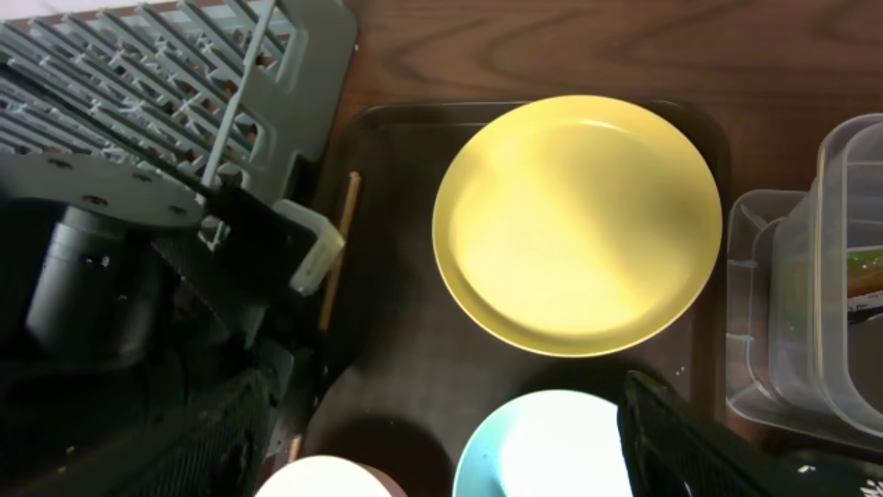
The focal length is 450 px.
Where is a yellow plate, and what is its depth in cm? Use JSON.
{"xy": [577, 221], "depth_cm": 31.3}
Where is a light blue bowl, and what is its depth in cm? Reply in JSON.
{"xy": [544, 449], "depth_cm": 27.4}
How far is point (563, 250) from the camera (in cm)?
30.9
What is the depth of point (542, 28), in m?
0.377
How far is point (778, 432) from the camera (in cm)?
24.3
